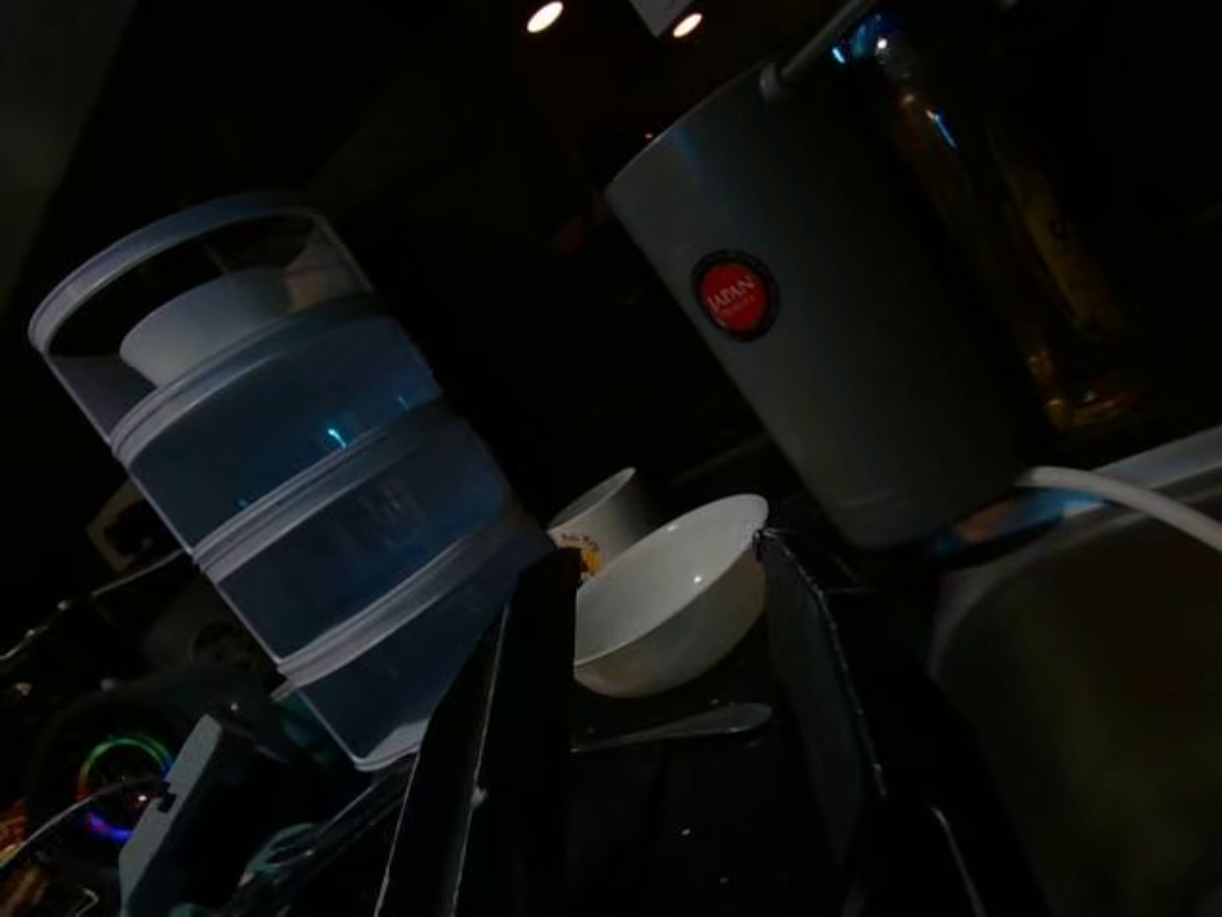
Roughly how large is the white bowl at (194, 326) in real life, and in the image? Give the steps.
True size ≈ 13.3 cm
Edges: (130, 365), (281, 274)
Size in pixels = √((281 - 130)² + (365 - 274)²) = 176 px
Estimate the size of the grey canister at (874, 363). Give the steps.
True size ≈ 24.5 cm
Edges: (695, 109), (975, 507)
Size in pixels = √((975 - 695)² + (507 - 109)²) = 487 px
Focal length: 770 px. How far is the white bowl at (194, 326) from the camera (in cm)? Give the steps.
Distance = focal length · true size / size in pixels = 770 · 13.3 / 176 = 58.2 cm
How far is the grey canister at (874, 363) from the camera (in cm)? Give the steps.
Distance = focal length · true size / size in pixels = 770 · 24.5 / 487 = 38.7 cm
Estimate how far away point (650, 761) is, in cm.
36.5
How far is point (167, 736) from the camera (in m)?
0.557
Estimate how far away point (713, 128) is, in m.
0.364
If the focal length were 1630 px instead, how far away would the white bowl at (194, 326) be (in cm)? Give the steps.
Distance = focal length · true size / size in pixels = 1630 · 13.3 / 176 = 123.2 cm
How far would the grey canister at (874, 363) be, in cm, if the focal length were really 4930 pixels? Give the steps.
Distance = focal length · true size / size in pixels = 4930 · 24.5 / 487 = 248.0 cm
